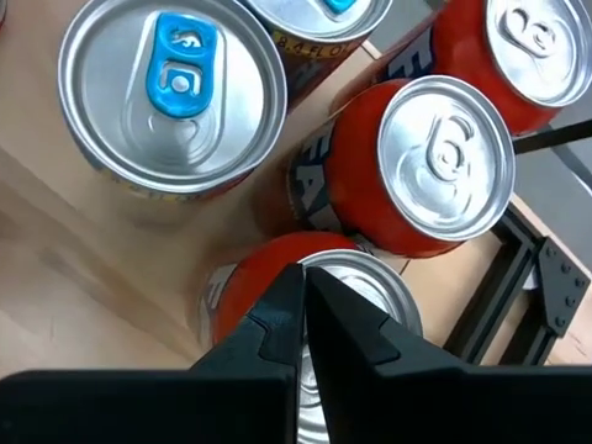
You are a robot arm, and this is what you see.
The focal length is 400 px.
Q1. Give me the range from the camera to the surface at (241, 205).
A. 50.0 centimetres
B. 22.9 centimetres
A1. B. 22.9 centimetres

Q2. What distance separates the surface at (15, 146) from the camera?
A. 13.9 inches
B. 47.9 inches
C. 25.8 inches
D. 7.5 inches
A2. D. 7.5 inches

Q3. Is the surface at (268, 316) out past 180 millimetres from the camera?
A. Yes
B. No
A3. B. No

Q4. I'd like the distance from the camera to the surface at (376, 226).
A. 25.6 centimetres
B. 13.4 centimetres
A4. B. 13.4 centimetres

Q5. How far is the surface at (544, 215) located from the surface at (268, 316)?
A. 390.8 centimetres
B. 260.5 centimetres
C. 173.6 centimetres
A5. C. 173.6 centimetres

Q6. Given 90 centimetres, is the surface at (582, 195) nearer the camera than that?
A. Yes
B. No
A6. B. No

